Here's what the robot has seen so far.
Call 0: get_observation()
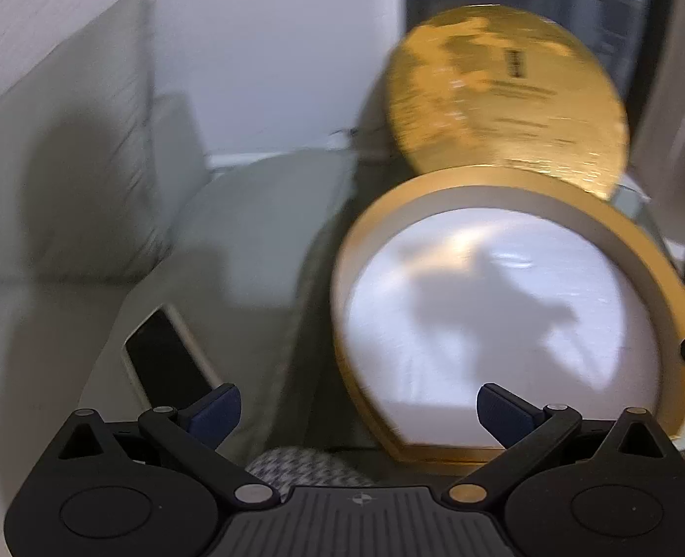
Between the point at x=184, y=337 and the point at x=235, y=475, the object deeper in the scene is the point at x=184, y=337.
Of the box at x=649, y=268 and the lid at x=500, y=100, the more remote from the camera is the lid.
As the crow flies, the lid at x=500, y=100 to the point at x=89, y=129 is 0.579 m.
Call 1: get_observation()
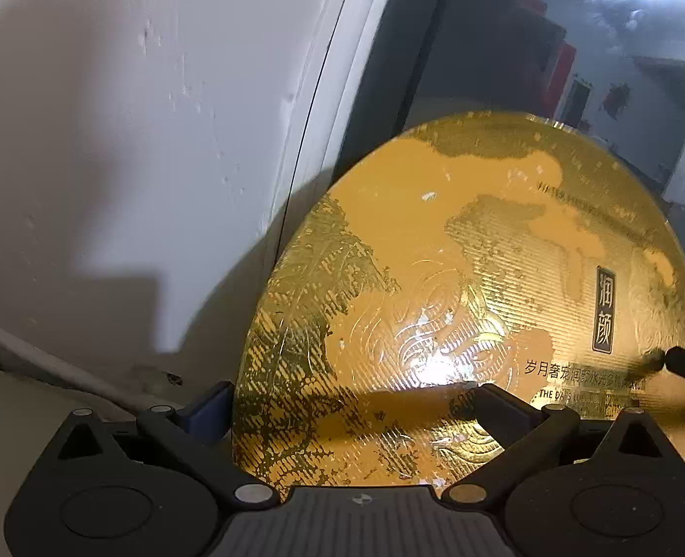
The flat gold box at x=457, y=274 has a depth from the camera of 0.159 m.
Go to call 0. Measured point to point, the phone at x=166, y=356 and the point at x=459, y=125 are 0.452 m apart.
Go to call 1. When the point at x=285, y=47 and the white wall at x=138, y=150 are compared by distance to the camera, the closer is the point at x=285, y=47.
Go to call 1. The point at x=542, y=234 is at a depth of 0.174 m.
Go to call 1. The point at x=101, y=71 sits 0.140 m from the camera.
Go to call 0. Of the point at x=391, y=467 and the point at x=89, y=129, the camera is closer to the point at x=391, y=467.
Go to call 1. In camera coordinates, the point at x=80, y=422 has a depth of 0.075 m.
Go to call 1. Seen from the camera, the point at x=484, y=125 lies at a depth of 0.167 m.
